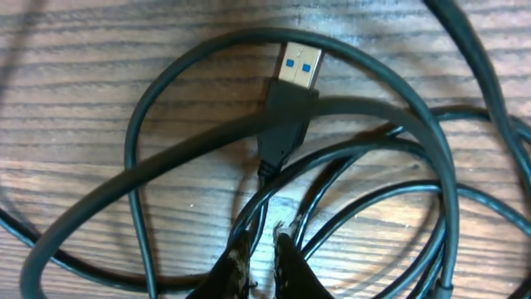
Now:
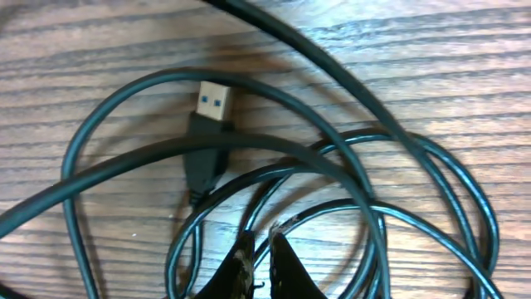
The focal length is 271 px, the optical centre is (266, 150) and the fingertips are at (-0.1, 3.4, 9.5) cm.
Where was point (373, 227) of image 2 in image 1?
[453, 212]
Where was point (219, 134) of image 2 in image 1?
[303, 103]
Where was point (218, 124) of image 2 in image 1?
[305, 93]
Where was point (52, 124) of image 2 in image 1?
[117, 84]
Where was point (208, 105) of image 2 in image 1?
[294, 70]
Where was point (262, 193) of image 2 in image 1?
[332, 170]
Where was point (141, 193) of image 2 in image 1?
[204, 163]
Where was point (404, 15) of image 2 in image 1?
out of view
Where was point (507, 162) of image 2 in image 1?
out of view
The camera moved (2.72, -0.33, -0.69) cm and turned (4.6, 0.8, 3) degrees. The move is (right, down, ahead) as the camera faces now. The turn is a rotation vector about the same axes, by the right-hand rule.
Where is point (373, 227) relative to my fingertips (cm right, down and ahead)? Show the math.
Match in image 1: (453, 212)
Lens distortion: small
With the camera's turn undone = (453, 212) rotated by (-4.6, -0.8, -3) degrees = (455, 225)
Parallax in x = 455 - 373 = 82 px
Pixels from centre = 455 - 266 = 189 px
Depth = (focal length * move right - pixels from centre * move ahead) / parallax = (271 * 2.72 - 189 * (-0.69)) / 82 = (737.12 - (-130.41)) / 82 = 867.53 / 82 = 10.6 cm
Right of the camera = (x - centre x) * depth / focal length = (373 - 266) * 10.6 / 271 = 4.2 cm
Down from the camera = (y - centre y) * depth / focal length = (227 - 150) * 10.6 / 271 = 3.0 cm
From the fingertips = (right, down, depth) - fingertips = (4.2, 3.0, 10.6) - (-0.1, 3.4, 9.5) = (4.3, -0.4, 1.1) cm
Between the fingers? maybe
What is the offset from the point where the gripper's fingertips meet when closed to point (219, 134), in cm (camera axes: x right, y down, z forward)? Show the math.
Match in image 1: (303, 103)
Lens distortion: small
With the camera's turn undone = (303, 103) rotated by (-4.6, -0.8, -3) degrees = (297, 123)
Parallax in x = 297 - 219 = 78 px
Pixels from centre = 297 - 266 = 31 px
Depth = (focal length * move right - pixels from centre * move ahead) / parallax = (271 * 2.72 - 31 * (-0.69)) / 78 = (737.12 - (-21.39)) / 78 = 758.51 / 78 = 9.7 cm
Right of the camera = (x - centre x) * depth / focal length = (219 - 266) * 9.7 / 271 = -1.7 cm
Down from the camera = (y - centre y) * depth / focal length = (134 - 150) * 9.7 / 271 = -0.6 cm
From the fingertips = (right, down, depth) - fingertips = (-1.7, -0.6, 9.7) - (-0.1, 3.4, 9.5) = (-1.6, -4.0, 0.2) cm
Between the fingers? no
